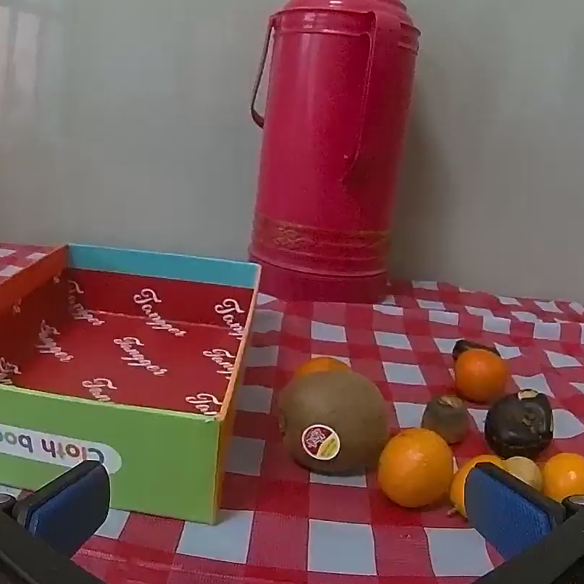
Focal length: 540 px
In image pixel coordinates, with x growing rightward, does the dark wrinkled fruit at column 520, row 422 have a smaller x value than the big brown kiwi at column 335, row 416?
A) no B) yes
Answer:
A)
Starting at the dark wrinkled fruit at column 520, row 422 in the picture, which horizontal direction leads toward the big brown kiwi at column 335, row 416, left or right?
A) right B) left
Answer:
B)
